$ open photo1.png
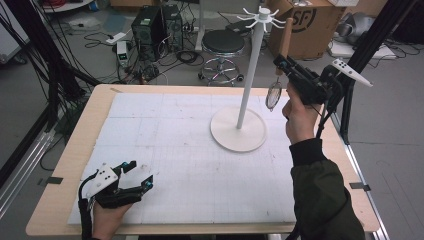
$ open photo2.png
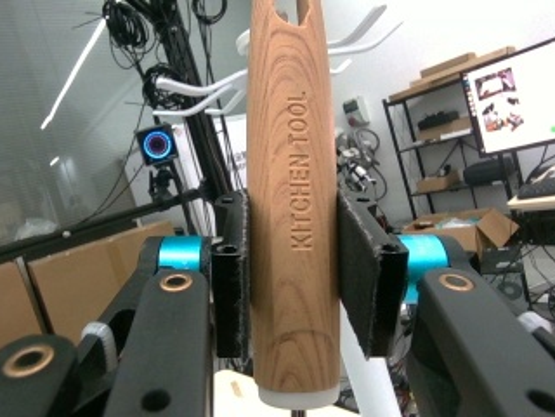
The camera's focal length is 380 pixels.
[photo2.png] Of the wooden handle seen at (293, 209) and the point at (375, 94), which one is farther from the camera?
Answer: The point at (375, 94).
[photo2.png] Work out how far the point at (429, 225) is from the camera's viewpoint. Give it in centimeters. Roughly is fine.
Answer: Approximately 262 cm.
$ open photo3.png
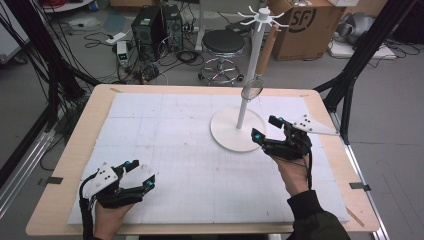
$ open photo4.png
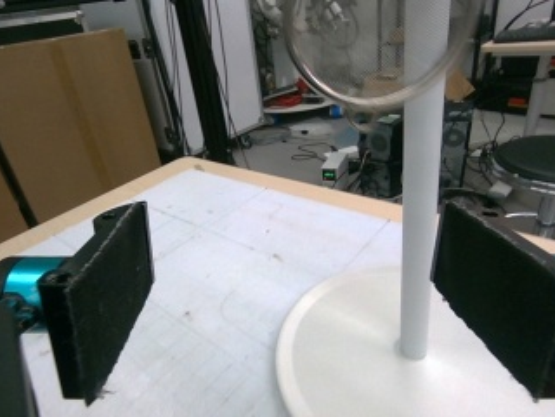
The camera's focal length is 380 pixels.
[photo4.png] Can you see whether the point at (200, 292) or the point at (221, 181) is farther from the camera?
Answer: The point at (221, 181).
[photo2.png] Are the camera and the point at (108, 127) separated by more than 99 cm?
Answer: Yes.
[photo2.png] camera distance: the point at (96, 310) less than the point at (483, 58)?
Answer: Yes.
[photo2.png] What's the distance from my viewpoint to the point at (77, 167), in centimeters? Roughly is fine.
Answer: Approximately 224 cm.
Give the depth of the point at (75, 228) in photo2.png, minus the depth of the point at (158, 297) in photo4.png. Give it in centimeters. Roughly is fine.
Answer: 88 cm.
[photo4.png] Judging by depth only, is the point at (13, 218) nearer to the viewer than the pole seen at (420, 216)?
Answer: No.
